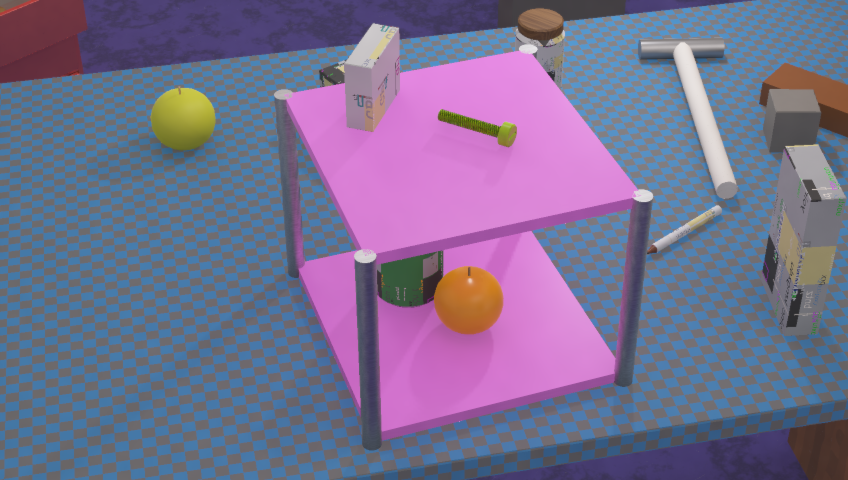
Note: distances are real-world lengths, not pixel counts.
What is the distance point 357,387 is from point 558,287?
259mm

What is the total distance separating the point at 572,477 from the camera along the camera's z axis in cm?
265.4

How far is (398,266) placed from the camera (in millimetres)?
1522

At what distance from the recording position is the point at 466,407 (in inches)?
56.80

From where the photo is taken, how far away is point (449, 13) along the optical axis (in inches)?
156.29

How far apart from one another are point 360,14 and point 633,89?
84.13 inches

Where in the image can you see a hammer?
(697, 99)

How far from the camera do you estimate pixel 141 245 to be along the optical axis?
1665mm

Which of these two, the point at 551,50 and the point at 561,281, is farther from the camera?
the point at 551,50

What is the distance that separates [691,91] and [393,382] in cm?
63.4

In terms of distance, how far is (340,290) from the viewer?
1.58 m

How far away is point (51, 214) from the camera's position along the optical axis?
67.37 inches

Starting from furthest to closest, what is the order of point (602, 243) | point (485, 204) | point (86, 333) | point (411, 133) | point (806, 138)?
point (806, 138), point (602, 243), point (86, 333), point (411, 133), point (485, 204)

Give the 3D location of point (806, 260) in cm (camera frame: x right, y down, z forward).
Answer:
(38.1, 2.0, 147.8)

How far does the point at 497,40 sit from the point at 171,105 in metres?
0.48

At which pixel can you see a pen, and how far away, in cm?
(684, 230), 166.7 cm

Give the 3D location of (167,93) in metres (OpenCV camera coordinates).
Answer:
(-0.309, -0.176, 1.786)

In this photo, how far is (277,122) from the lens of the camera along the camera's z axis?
1499 millimetres

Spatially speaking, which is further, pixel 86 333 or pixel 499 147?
pixel 86 333
